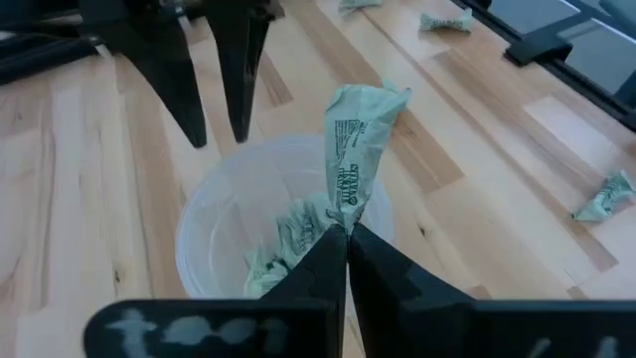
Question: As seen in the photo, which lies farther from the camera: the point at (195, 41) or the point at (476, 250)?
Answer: The point at (195, 41)

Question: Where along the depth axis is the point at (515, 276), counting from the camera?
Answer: 21.1 cm

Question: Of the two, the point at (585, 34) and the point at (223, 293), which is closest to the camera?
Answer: The point at (223, 293)

